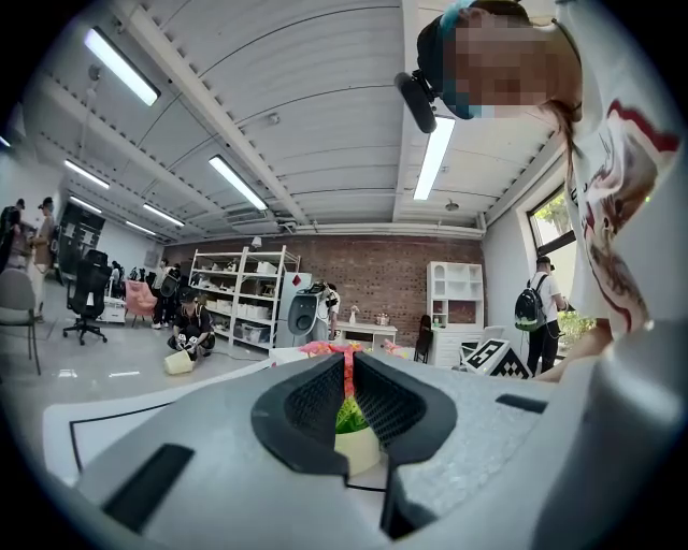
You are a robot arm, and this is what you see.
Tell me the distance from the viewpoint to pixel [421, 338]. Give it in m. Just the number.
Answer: 2.55
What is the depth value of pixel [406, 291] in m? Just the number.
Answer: 3.02
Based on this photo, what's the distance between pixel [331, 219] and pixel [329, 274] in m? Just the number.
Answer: 1.31
